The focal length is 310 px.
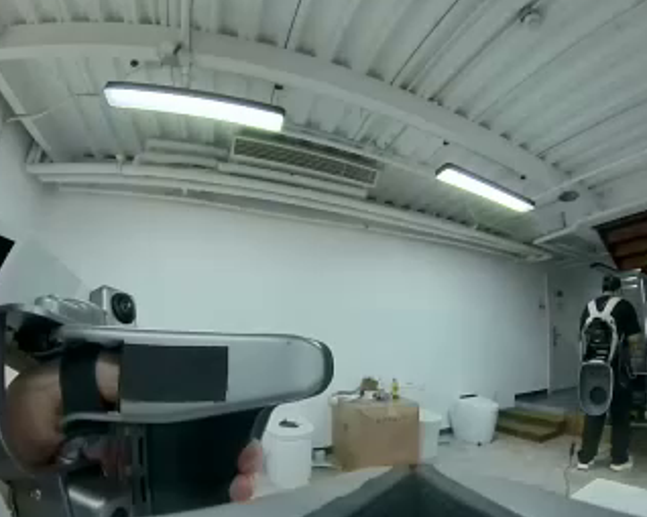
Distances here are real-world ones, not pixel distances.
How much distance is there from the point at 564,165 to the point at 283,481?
12.019 ft

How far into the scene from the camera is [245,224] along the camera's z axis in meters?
3.111

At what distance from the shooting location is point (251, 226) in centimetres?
312.7

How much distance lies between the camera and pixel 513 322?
146.15 inches

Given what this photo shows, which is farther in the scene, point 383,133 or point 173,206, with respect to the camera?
point 173,206

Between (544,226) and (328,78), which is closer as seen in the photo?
(328,78)

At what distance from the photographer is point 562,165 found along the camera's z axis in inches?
90.07

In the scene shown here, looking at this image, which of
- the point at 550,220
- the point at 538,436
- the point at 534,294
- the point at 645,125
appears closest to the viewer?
the point at 645,125

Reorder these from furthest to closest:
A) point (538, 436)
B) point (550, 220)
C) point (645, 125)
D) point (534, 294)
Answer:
point (534, 294) → point (550, 220) → point (538, 436) → point (645, 125)

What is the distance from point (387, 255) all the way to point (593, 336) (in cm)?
226.6

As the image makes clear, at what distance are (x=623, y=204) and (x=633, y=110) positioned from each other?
131.1 centimetres

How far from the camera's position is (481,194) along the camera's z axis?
2.426 m

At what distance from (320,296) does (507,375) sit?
110.90 inches

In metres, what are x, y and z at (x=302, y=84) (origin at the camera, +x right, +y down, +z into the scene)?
(-0.166, -1.034, 1.824)

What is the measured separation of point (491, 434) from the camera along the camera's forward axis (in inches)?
103.41

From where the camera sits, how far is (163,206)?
2.956 m

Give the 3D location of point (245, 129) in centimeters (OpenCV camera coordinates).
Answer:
(-62.9, -99.7, 245.1)

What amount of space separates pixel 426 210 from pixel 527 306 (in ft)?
7.210

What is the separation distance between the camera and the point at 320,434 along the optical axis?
2.732m

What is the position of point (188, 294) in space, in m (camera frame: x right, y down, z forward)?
(-1.225, 0.288, 2.823)

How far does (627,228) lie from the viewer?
252.6 centimetres

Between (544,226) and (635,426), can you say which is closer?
(635,426)

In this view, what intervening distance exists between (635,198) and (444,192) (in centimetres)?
206.7
